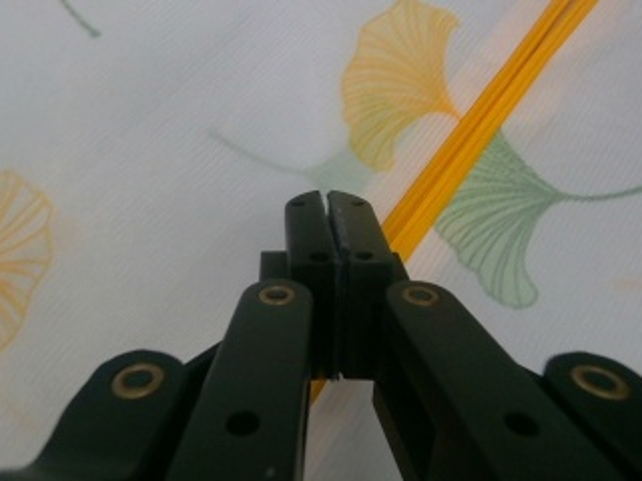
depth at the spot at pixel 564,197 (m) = 0.124
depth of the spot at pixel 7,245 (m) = 0.108
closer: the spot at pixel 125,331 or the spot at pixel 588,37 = spot at pixel 125,331
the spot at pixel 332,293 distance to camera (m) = 0.080
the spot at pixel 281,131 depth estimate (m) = 0.123
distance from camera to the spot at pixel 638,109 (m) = 0.133
